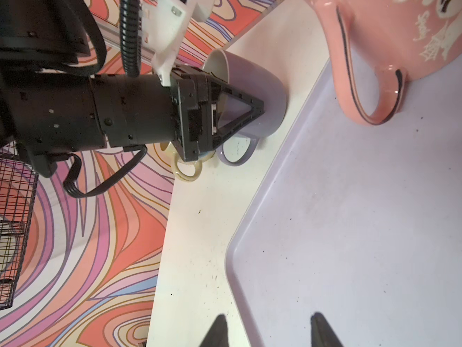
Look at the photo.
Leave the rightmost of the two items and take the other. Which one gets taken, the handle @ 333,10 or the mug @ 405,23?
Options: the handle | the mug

the handle

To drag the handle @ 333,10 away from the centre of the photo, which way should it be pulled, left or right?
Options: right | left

right

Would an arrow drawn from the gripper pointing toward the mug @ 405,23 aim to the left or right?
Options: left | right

right

